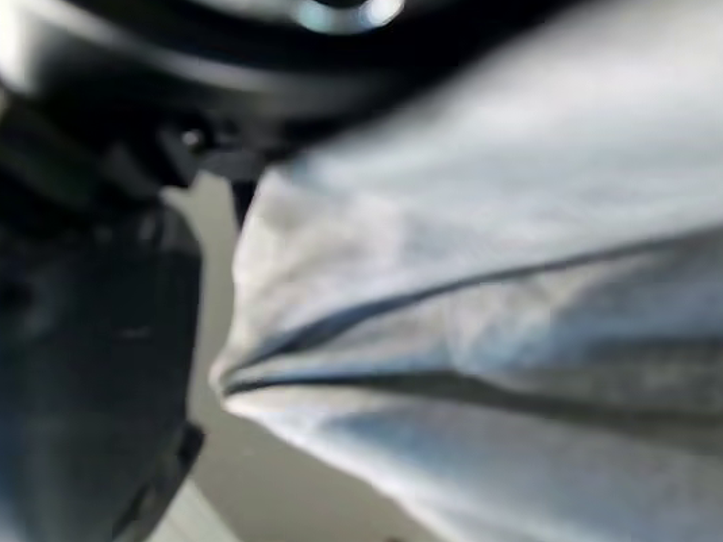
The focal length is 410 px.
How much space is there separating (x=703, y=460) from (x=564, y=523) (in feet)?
0.080

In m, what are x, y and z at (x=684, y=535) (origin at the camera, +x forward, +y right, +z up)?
(0.060, 0.049, -0.040)

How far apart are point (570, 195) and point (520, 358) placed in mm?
32

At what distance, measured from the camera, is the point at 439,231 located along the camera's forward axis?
75 millimetres

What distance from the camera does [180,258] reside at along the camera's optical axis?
0.064m

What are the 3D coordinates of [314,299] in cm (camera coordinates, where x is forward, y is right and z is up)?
(8.7, -1.0, -0.6)

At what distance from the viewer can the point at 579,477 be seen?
7.0 cm

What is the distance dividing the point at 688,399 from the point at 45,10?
10.8 cm

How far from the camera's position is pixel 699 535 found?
0.192 ft

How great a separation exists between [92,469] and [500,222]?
7.3 centimetres

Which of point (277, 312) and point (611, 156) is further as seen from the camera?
point (277, 312)

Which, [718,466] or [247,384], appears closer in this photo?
[718,466]

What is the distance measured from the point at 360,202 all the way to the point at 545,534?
68 millimetres

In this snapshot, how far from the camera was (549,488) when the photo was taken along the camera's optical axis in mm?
71

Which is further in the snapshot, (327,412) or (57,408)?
(327,412)

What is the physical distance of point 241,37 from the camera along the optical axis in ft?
0.176

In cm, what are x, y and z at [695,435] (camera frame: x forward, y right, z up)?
(6.5, 5.5, -2.7)

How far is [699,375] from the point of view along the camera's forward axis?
0.067 m

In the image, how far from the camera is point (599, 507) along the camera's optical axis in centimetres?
6.8

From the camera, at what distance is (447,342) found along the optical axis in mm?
82
